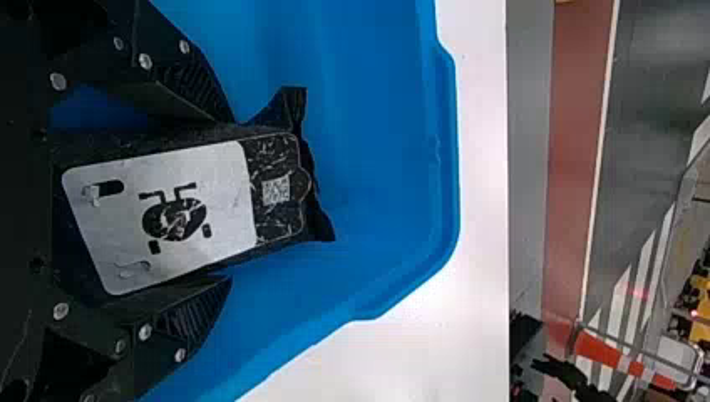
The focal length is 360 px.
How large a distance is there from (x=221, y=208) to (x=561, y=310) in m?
3.533

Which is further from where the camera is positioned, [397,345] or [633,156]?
[633,156]

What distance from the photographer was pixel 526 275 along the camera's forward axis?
7.838 ft

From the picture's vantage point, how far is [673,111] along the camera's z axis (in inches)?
162.29

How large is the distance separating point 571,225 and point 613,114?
3.141ft

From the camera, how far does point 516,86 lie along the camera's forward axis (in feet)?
5.876

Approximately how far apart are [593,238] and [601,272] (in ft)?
2.233

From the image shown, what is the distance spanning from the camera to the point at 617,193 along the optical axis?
3384 mm

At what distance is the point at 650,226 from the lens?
4625 millimetres

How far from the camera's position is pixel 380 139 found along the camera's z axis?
0.214 metres

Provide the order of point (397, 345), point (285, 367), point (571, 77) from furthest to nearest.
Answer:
point (571, 77) > point (397, 345) > point (285, 367)

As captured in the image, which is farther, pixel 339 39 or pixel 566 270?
pixel 566 270

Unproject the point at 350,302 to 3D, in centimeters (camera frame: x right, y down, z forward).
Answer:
(-0.2, 5.3, 18.6)

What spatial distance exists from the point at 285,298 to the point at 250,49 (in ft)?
0.441

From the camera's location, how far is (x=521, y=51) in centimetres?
175.6

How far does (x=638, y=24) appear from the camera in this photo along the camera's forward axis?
2770 mm

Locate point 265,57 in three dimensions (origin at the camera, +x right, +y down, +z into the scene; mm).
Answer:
(-50, -79, 202)

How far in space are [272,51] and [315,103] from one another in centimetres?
3.8

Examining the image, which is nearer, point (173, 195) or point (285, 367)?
point (173, 195)

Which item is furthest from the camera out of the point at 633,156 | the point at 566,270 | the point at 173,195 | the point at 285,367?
the point at 633,156

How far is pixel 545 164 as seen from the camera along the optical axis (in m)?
2.208

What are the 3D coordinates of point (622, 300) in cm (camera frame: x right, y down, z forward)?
(333.4, 126.6, 448.9)

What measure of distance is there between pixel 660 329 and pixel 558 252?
6.457 m
